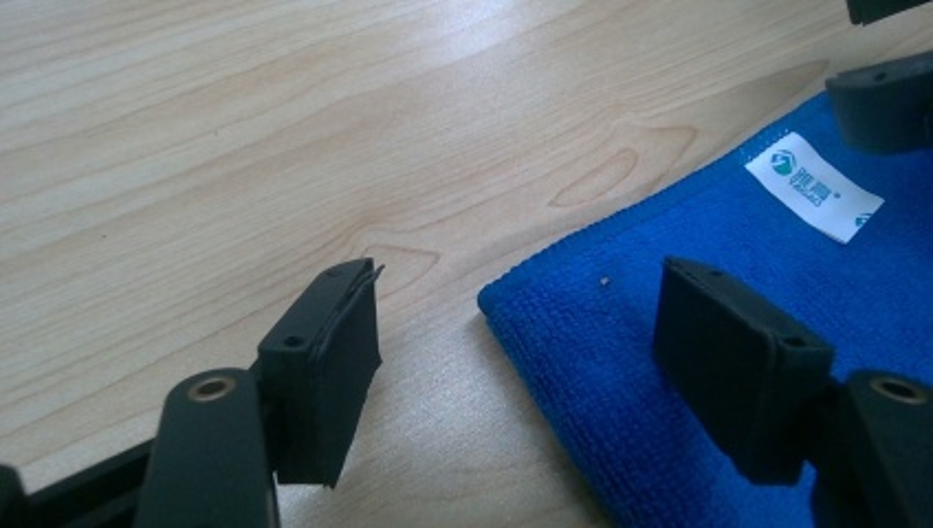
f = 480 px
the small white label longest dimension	0.03 m.
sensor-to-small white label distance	0.14 m.
